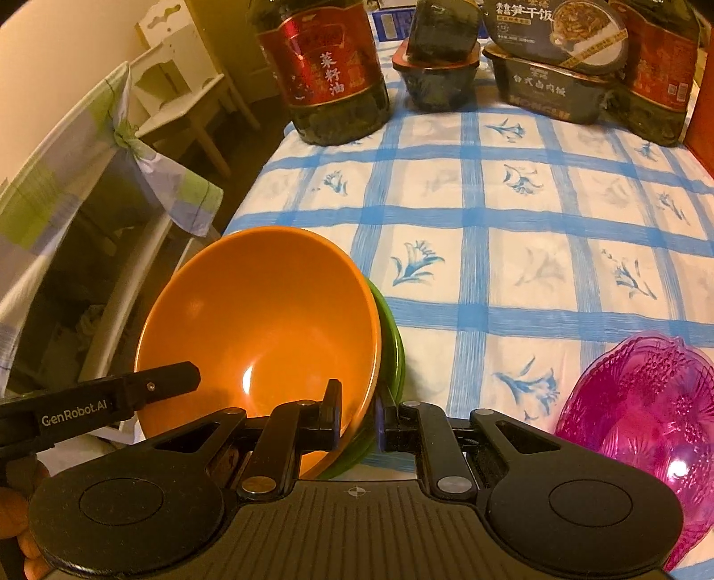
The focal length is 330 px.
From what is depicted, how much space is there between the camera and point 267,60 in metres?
0.36

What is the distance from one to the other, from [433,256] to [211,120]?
192.0 centimetres

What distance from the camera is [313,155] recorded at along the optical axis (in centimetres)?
45.3

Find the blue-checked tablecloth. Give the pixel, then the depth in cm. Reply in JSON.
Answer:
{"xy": [512, 250], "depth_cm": 29.2}

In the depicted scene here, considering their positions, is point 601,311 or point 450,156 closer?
point 601,311

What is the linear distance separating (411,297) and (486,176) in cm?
18.2

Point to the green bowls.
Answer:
(392,348)

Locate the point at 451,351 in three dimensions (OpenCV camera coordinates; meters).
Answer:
(0.079, 0.035, 0.263)

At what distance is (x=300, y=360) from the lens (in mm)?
197

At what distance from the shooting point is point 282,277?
0.608 feet

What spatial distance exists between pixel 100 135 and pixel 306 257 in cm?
69.0

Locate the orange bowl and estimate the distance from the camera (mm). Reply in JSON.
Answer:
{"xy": [263, 325], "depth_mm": 203}

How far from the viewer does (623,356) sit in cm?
17.9

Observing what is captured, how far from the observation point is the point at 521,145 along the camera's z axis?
1.168 ft

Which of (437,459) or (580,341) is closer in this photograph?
(437,459)

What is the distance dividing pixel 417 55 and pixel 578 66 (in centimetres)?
22.6

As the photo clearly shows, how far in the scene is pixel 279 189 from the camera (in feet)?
1.41

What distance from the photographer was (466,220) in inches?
12.71

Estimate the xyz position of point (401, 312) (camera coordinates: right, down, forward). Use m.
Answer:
(0.041, 0.004, 0.293)

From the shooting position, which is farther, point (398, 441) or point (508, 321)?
point (508, 321)

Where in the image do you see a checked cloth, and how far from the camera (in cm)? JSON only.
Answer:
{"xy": [133, 178], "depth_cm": 67.5}
